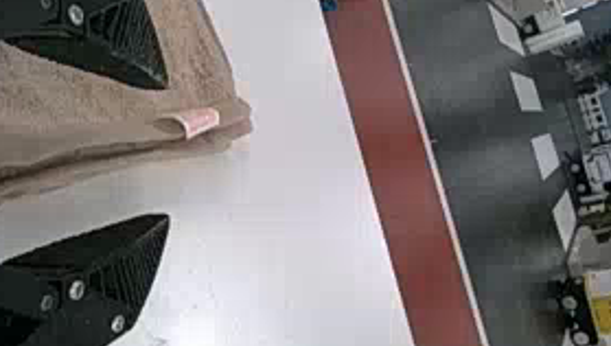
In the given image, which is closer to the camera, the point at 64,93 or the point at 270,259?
the point at 64,93

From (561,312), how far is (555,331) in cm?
51.4

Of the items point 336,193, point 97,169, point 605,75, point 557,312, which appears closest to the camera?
point 97,169

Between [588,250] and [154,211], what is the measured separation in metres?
7.686

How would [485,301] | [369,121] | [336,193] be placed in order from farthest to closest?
[485,301] > [369,121] > [336,193]

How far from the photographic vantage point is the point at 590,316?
4652mm

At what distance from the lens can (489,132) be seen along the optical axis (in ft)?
14.238

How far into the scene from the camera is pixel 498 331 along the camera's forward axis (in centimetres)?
314.0

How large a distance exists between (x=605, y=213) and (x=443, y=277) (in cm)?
599.1

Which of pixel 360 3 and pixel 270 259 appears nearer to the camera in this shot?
pixel 270 259

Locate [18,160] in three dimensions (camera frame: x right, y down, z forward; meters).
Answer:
(-0.118, -0.005, 0.203)

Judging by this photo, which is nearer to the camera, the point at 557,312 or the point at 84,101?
the point at 84,101

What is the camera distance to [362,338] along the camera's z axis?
39.0cm

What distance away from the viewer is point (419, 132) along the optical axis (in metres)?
2.973

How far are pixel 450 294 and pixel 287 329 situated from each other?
2.612 metres

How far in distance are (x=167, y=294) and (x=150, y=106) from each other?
0.103 m

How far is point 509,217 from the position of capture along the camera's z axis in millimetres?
4080

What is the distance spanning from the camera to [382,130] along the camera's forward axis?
2556 millimetres

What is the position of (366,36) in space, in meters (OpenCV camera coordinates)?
(0.356, -0.792, 2.697)

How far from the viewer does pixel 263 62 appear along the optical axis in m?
0.375

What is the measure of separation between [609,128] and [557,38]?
19.946ft

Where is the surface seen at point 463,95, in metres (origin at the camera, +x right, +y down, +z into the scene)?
(1.346, -0.664, 3.949)

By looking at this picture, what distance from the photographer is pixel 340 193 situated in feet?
1.364
